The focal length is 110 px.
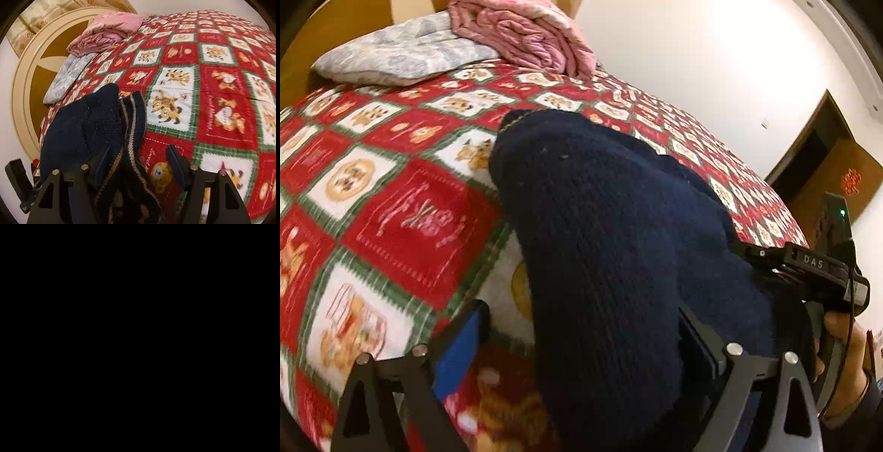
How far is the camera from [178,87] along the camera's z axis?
0.532 feet

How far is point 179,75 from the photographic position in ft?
0.574

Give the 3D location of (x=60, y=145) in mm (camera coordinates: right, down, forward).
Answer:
(-123, 41, 127)

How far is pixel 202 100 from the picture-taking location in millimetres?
132

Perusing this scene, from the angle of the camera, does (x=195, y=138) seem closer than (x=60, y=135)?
Yes

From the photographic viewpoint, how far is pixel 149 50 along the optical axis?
0.270 metres

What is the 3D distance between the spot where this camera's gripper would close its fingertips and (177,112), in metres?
0.069

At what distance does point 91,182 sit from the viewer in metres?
0.060

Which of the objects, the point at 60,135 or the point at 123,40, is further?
the point at 123,40

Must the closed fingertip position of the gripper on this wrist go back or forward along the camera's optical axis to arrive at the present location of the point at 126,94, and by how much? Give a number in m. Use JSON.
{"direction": "forward", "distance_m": 0.078}

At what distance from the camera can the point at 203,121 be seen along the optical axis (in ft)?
0.382

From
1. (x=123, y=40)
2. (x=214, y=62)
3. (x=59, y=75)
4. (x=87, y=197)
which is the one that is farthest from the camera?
(x=59, y=75)

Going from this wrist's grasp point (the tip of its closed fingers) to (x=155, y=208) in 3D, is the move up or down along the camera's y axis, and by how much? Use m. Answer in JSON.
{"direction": "down", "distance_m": 0.060}

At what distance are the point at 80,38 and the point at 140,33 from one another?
15.75 inches

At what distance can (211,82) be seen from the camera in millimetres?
136

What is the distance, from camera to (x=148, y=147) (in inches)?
5.28

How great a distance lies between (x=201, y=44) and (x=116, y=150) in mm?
293

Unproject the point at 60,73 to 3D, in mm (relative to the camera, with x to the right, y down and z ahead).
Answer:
(-562, -323, 551)

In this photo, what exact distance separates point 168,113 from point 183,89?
0.050 m

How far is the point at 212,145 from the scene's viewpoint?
0.098m

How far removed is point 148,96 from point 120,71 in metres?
0.156

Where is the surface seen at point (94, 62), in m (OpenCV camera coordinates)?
(-0.240, -0.296, 0.468)

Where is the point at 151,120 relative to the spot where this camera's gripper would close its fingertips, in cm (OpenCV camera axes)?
(1.6, -3.3, 2.4)

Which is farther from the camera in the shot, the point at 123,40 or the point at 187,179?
the point at 123,40

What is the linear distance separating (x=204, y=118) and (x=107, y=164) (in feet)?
0.408

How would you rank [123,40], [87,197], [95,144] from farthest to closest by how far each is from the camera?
[123,40] → [95,144] → [87,197]

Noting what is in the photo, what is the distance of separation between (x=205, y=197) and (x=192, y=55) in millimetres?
256
